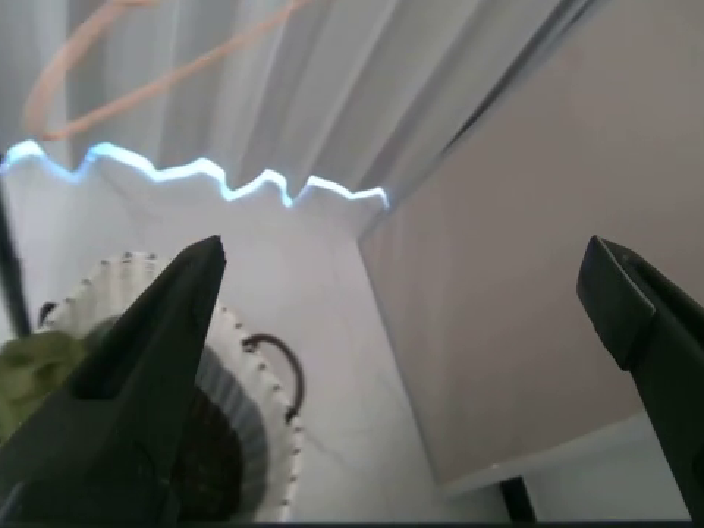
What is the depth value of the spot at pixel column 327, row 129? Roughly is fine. 132 centimeters, roughly.
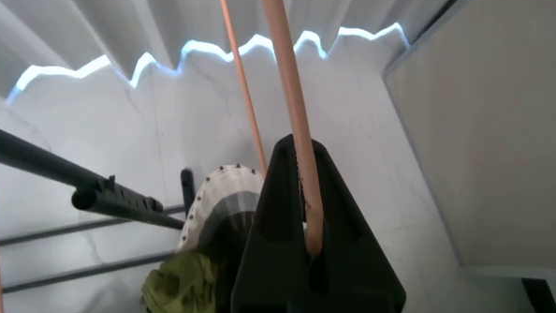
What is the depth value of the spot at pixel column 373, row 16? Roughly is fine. 119 centimeters, roughly.
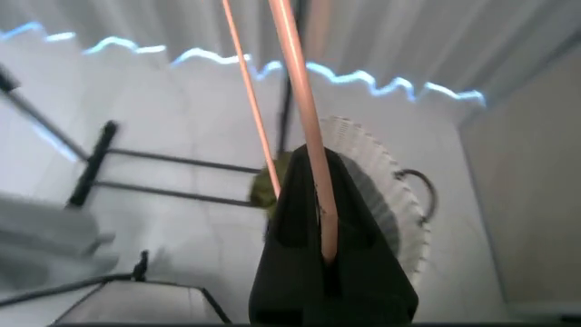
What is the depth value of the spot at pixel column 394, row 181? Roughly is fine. 79 centimeters, roughly.
